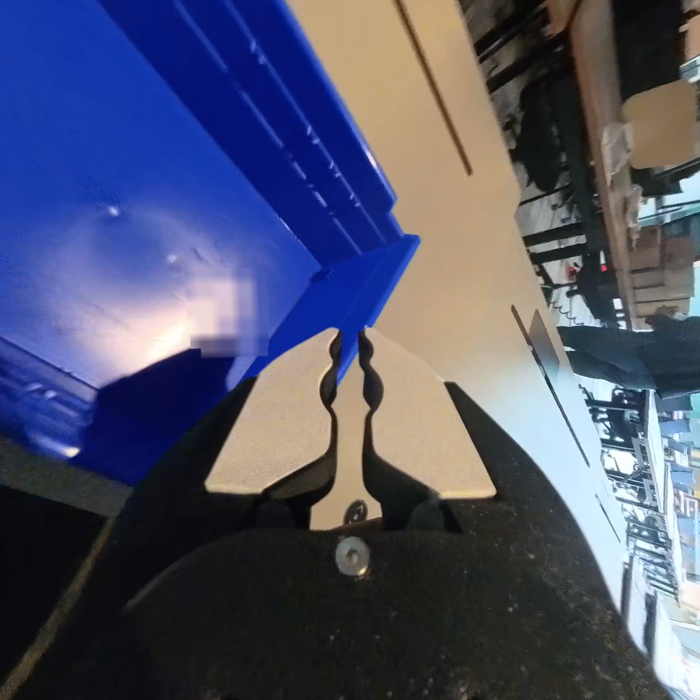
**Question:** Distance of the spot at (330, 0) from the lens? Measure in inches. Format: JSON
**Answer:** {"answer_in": 12}

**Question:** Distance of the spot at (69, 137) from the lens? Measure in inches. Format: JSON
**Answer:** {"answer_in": 7}

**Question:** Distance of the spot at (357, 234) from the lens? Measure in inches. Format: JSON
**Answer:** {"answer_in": 9}

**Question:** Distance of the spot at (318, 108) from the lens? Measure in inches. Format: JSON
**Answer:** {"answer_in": 7}

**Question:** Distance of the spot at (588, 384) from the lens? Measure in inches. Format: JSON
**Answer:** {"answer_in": 156}

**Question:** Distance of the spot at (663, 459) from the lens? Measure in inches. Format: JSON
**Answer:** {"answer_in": 150}

